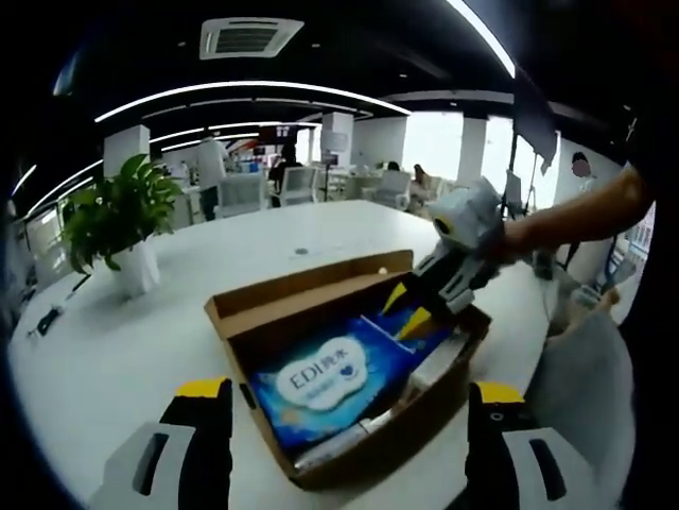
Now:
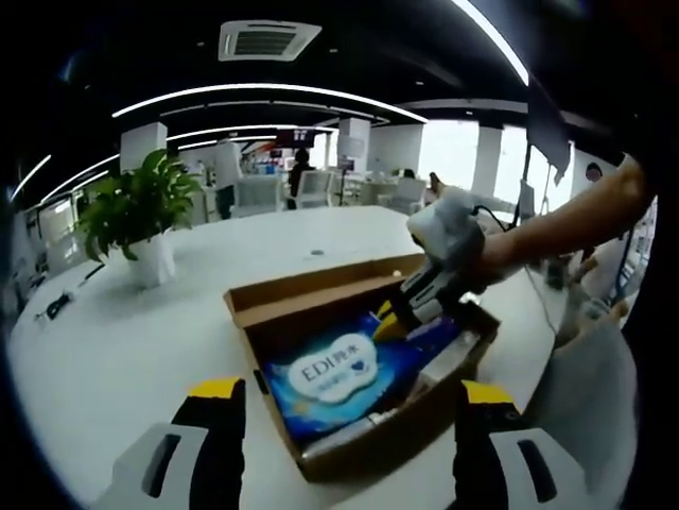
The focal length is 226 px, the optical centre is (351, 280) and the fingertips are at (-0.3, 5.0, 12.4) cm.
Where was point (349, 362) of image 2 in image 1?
[338, 367]
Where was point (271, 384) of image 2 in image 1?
[258, 394]
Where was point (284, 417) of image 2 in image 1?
[273, 426]
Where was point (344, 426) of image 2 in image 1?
[335, 434]
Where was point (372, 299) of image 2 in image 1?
[361, 299]
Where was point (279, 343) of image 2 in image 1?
[267, 349]
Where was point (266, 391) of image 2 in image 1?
[254, 405]
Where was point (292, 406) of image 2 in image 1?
[281, 415]
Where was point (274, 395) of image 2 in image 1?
[261, 406]
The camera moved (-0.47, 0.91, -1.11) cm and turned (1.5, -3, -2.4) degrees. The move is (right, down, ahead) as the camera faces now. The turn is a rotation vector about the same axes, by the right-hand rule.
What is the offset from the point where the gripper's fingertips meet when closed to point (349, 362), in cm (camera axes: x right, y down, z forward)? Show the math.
Match in image 1: (338, 367)
Lens distortion: too large to triangulate
Estimated depth ≈ 25.2 cm
Right of the camera ≈ -0.2 cm
Down from the camera ≈ 9.6 cm
Offset = (right, down, depth) - fingertips = (-0.2, 9.6, 25.2) - (-0.3, 5.0, 12.4) = (0.1, 4.6, 12.8) cm
Is that point where the fingertips would close? no
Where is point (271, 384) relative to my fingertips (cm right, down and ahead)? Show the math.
Match in image 1: (258, 394)
Lens distortion: too large to triangulate
Estimated depth ≈ 22.1 cm
Right of the camera ≈ -8.9 cm
Down from the camera ≈ 11.5 cm
Offset = (right, down, depth) - fingertips = (-8.9, 11.5, 22.1) - (-0.3, 5.0, 12.4) = (-8.6, 6.5, 9.7) cm
Is that point where the fingertips would close? no
